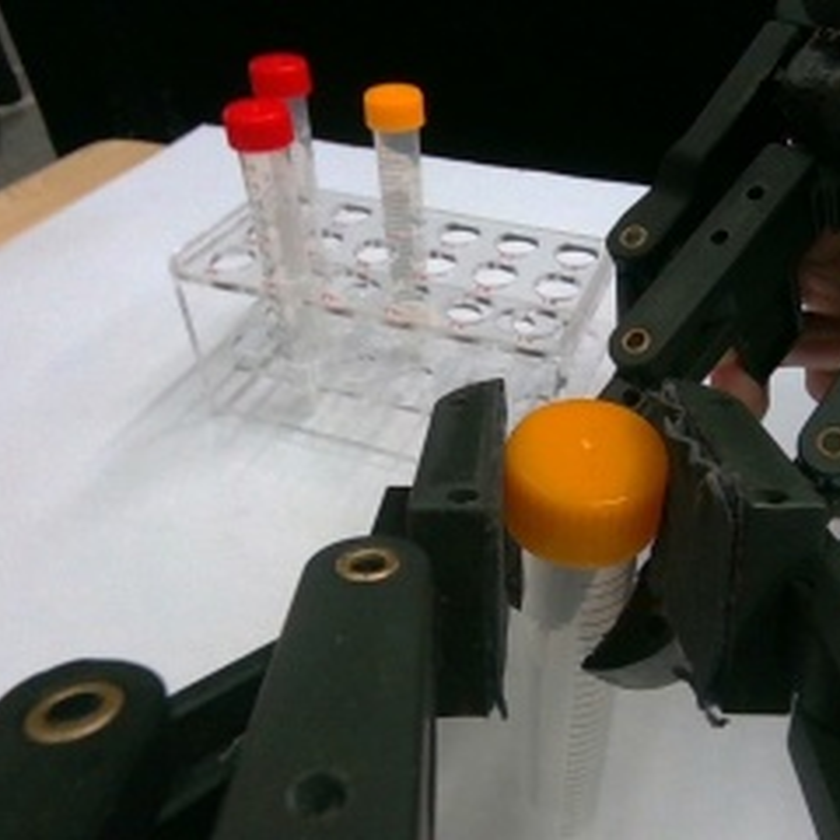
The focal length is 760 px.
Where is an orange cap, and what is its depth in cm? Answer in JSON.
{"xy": [586, 449], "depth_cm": 9.3}
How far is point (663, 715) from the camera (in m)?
0.23
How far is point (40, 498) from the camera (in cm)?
28.5
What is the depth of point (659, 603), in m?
0.10
